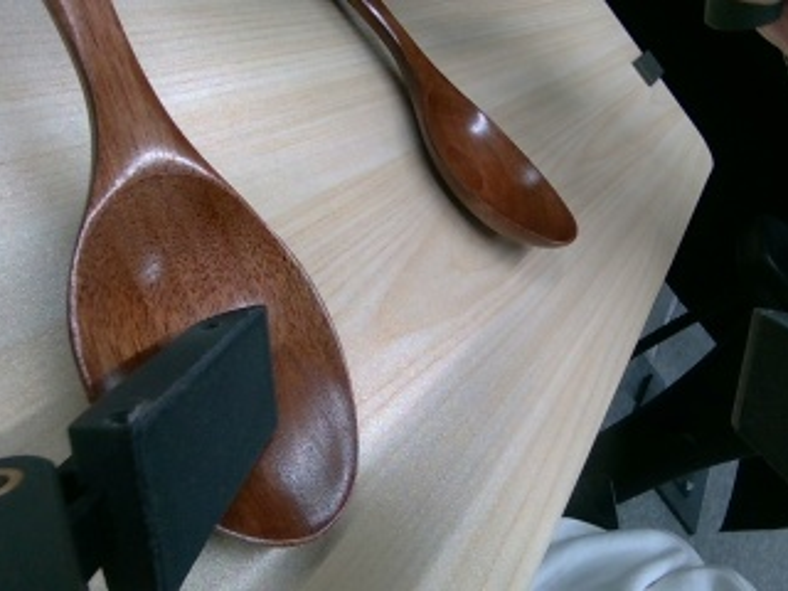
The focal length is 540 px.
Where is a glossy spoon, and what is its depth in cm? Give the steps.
Position in the image: (180, 257)
Opposite edges: (75, 345), (254, 215)
Apparent size = √((254 - 75)² + (345 - 215)²) = 221 px
Real size ≈ 3.4 cm
Distance from the camera = focal length · real size / apparent size = 540 · 3.4 / 221 = 8.3 cm
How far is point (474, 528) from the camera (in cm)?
12.3
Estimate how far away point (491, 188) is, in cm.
16.7
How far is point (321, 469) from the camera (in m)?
0.088
